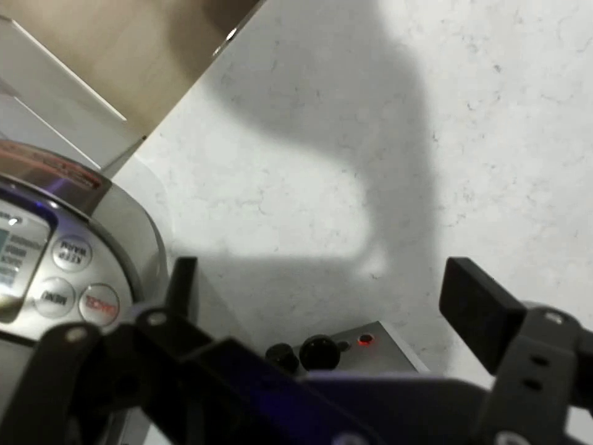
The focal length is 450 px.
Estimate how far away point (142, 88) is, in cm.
112.5
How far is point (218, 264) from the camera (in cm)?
42.2
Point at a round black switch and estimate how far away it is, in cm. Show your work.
Location: (319, 351)
Endpoints: (299, 353), (339, 351)
Size in the image = sqrt((339 - 299)^2 + (353 - 351)^2) = 40 px
True size ≈ 3.5 cm
Depth = focal length * true size / size in the image = 450 * 3.5 / 40 = 39.4 cm
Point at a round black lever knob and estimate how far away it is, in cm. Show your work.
Location: (281, 350)
Endpoints: (269, 347), (298, 365)
Size in the image = sqrt((298 - 269)^2 + (365 - 347)^2) = 34 px
True size ≈ 2.9 cm
Depth = focal length * true size / size in the image = 450 * 2.9 / 34 = 38.4 cm
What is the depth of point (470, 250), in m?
0.44
